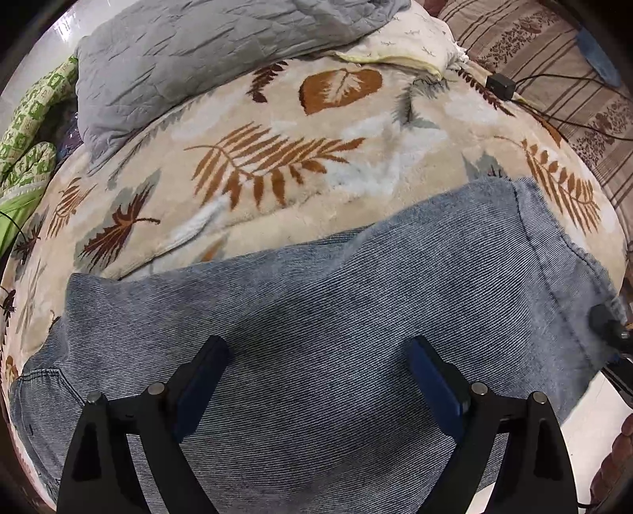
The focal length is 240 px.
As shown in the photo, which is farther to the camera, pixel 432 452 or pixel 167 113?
pixel 167 113

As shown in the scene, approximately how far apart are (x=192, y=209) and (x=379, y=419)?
20.0 cm

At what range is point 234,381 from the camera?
0.347 feet

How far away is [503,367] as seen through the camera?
0.090 metres

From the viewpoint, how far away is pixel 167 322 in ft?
0.395

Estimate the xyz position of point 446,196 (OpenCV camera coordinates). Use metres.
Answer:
(0.075, -0.044, 0.120)

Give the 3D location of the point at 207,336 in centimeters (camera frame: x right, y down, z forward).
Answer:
(-5.6, 3.3, 11.5)

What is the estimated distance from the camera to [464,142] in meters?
0.187

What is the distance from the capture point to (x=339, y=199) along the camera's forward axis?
0.521 feet

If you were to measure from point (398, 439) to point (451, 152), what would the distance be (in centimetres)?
19.5

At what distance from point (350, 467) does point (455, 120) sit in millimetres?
323

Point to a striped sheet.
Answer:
[554,71]

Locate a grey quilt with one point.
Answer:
(198, 51)

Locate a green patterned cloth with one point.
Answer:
(24, 131)

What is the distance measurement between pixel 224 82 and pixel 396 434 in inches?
18.38

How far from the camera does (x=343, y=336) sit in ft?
0.350

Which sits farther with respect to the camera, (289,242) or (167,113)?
(167,113)

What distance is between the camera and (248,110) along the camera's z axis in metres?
0.242

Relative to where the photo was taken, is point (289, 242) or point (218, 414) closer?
point (218, 414)

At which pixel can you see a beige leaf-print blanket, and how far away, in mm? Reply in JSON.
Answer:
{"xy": [277, 158], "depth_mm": 193}

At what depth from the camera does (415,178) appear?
0.155m
